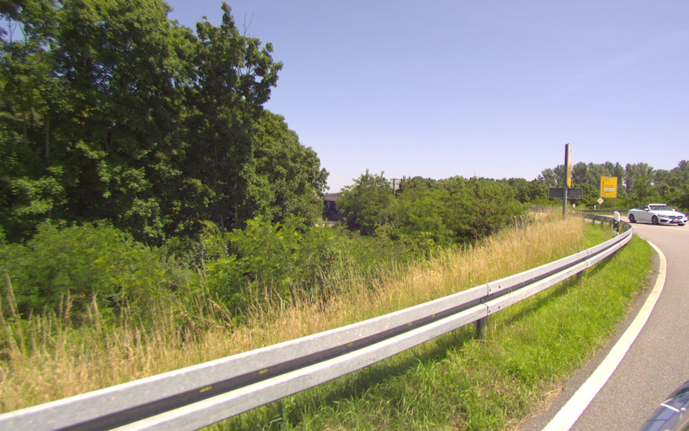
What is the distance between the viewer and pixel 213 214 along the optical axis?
29528 millimetres

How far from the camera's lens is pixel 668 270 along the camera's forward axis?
9449 millimetres

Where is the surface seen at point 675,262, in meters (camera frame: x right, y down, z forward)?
(8.55, 1.17, 10.73)

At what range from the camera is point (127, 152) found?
24106mm

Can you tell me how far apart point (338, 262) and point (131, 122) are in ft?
67.6

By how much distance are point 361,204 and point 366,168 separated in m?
5.64

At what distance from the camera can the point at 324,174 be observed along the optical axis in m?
57.7

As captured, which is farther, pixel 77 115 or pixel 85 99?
pixel 77 115

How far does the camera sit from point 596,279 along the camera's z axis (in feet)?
26.0

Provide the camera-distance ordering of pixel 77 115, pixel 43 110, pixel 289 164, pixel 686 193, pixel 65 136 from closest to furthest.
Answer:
pixel 43 110 → pixel 65 136 → pixel 77 115 → pixel 289 164 → pixel 686 193

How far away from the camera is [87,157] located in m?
22.6

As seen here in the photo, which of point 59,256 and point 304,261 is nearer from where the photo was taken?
point 304,261

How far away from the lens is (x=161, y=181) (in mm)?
29139

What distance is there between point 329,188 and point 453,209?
119ft

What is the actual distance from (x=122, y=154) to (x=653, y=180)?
65.7 m

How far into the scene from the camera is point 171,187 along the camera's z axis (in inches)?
1088

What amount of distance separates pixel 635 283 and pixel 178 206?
3555 cm

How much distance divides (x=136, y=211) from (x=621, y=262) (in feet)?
79.8

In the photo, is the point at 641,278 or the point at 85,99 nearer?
the point at 641,278

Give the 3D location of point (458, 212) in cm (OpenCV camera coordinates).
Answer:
(688, -17, 2492)

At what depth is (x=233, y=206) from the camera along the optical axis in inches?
1114

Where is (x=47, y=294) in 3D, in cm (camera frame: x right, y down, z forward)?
(-1482, 379, 2071)

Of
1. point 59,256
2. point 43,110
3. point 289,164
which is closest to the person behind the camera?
point 59,256
